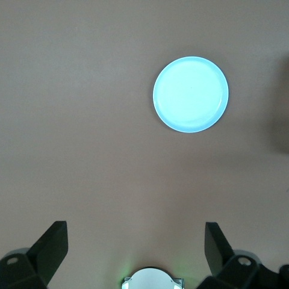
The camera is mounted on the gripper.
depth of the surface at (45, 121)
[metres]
0.641 m
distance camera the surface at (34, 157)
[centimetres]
66.8 cm
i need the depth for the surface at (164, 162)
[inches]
25.1 in
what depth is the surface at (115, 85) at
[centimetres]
60.3 cm
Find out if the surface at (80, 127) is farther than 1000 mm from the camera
No
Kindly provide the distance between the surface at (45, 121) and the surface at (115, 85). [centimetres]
21.6 cm
